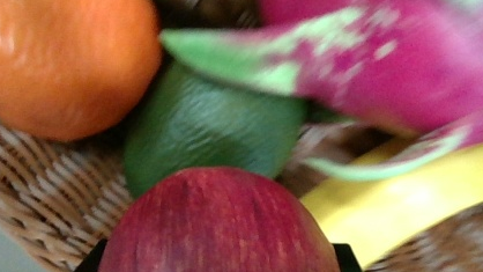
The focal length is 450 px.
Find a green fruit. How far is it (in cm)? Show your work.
Location: (194, 122)
Endpoints: (128, 121), (282, 167)
Apparent span = sqrt((282 - 128)^2 + (167 - 121)^2) = 161 px
Real span: about 6.2 cm
Distance from the camera = focal length * real span / apparent span = 450 * 6.2 / 161 = 17.3 cm
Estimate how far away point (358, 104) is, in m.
0.15
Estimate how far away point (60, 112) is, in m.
0.14
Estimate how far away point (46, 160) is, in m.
0.18
